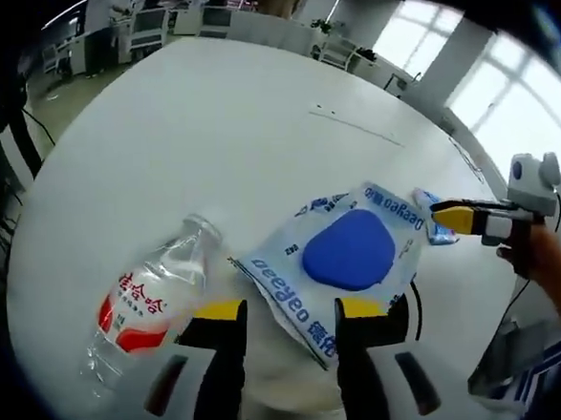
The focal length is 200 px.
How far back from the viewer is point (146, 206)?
163 millimetres

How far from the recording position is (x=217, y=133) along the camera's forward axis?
0.25 meters

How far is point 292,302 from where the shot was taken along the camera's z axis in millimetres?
126

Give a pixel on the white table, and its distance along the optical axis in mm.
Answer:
[219,118], 264 mm

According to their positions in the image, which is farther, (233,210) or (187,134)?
(187,134)

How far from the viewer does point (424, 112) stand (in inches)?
48.51

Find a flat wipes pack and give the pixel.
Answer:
(347, 257)

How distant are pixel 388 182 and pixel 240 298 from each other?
0.967ft

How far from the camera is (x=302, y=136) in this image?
0.975 ft

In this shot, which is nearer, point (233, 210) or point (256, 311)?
point (256, 311)

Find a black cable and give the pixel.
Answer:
[420, 310]

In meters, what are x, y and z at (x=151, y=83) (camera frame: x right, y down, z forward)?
(-0.263, -0.253, 0.281)

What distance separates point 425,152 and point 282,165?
54.5 cm

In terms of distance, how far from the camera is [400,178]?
0.34 m

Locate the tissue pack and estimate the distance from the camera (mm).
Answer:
[442,237], 269 mm

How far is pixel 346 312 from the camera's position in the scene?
0.296 feet

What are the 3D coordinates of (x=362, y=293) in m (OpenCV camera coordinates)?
(0.068, 0.070, 0.147)

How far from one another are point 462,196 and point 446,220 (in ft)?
1.72

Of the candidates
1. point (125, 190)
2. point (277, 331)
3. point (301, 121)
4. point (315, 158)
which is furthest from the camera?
point (301, 121)

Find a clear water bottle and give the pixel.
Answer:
[146, 300]

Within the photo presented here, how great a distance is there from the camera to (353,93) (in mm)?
556

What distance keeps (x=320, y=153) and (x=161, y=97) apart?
28.8cm
